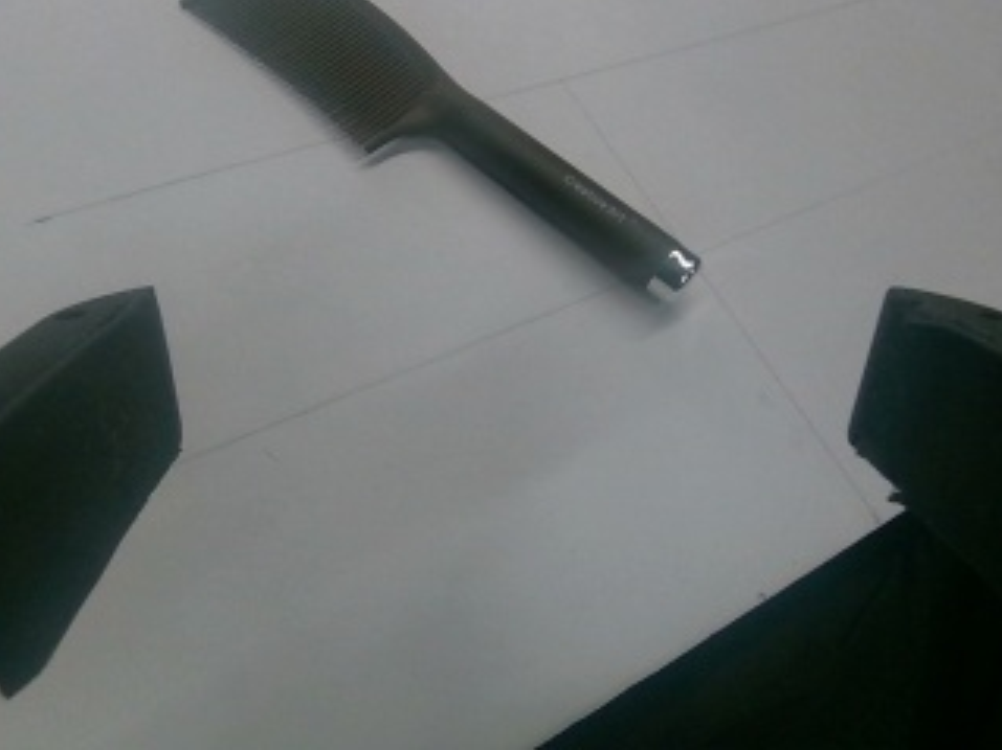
Query: If this photo were flipped left to right, would the handle appear to the right or left of the comb?
Result: left
Query: Turn this photo 90° to the right: does the handle end up above or below the comb?
Result: below
